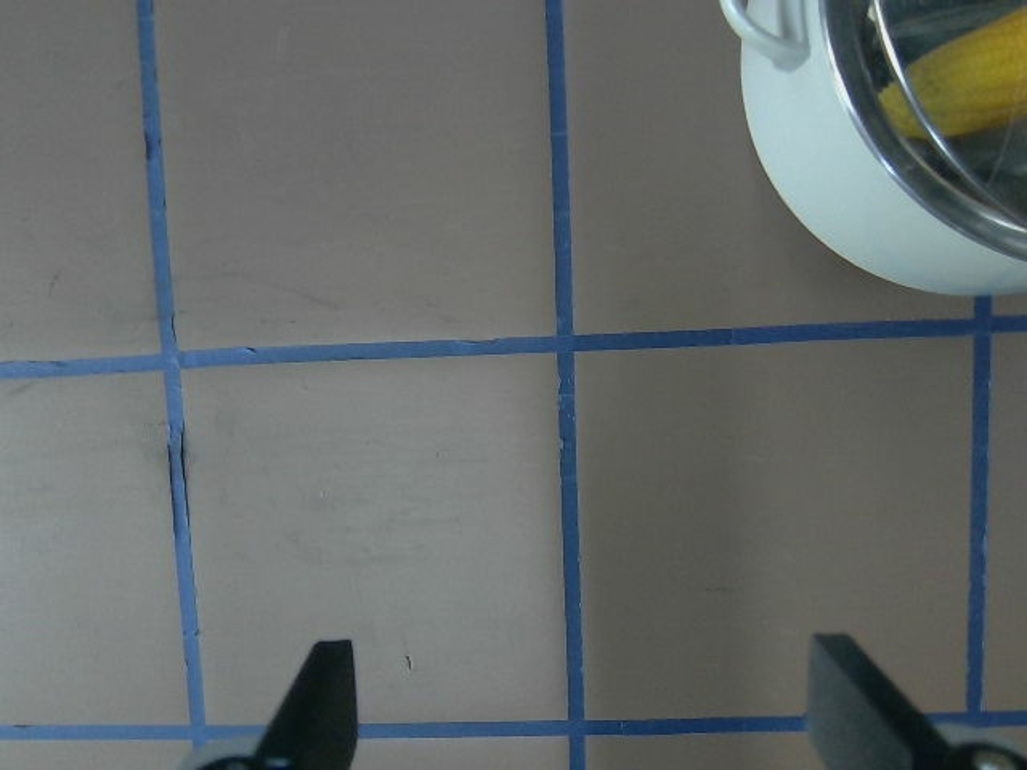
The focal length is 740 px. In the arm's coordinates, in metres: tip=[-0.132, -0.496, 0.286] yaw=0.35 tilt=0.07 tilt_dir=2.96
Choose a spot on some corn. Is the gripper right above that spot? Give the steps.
Corn: at (968, 84)
Spot straight below the gripper: (567, 449)
Error right in the picture ~ 0.183 m
Error up in the picture ~ 0.182 m
Picture right, in the arm's axes = (cos(yaw), sin(yaw)) = (cos(0.35), sin(0.35)) = (0.939, 0.343)
Picture up, in the arm's axes = (-sin(yaw), cos(yaw)) = (-0.343, 0.939)
Move = error right * picture right + error up * picture up = 0.183 * (0.939, 0.343) + 0.182 * (-0.343, 0.939) = (0.109, 0.234) m
Target = tip + move = (-0.132, -0.496) + (0.109, 0.234) = (-0.023, -0.262) m
Distance to move = sqrt(0.109**2 + 0.234**2) = 0.258 m
Lined up (within 0.02 m)? 0.258 >= 0.02, so no
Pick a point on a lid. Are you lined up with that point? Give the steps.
Lid: at (933, 71)
Spot straight below the gripper: (567, 449)
Error right in the picture ~ 0.169 m
Error up in the picture ~ 0.189 m
Picture right, in the arm's axes = (cos(yaw), sin(yaw)) = (cos(0.35), sin(0.35)) = (0.939, 0.343)
Picture up, in the arm's axes = (-sin(yaw), cos(yaw)) = (-0.343, 0.939)
Move = error right * picture right + error up * picture up = 0.169 * (0.939, 0.343) + 0.189 * (-0.343, 0.939) = (0.094, 0.235) m
Target = tip + move = (-0.132, -0.496) + (0.094, 0.235) = (-0.038, -0.261) m
Distance to move = sqrt(0.094**2 + 0.235**2) = 0.253 m
Lined up (within 0.02 m)? 0.253 >= 0.02, so no
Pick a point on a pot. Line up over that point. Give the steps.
Pot: at (918, 199)
Spot straight below the gripper: (567, 449)
Error right in the picture ~ 0.143 m
Error up in the picture ~ 0.123 m
Picture right, in the arm's axes = (cos(yaw), sin(yaw)) = (cos(0.35), sin(0.35)) = (0.939, 0.343)
Picture up, in the arm's axes = (-sin(yaw), cos(yaw)) = (-0.343, 0.939)
Move = error right * picture right + error up * picture up = 0.143 * (0.939, 0.343) + 0.123 * (-0.343, 0.939) = (0.092, 0.165) m
Target = tip + move = (-0.132, -0.496) + (0.092, 0.165) = (-0.040, -0.331) m
Distance to move = sqrt(0.092**2 + 0.165**2) = 0.189 m
Already lined up (within 0.02 m)? 0.189 >= 0.02, so no
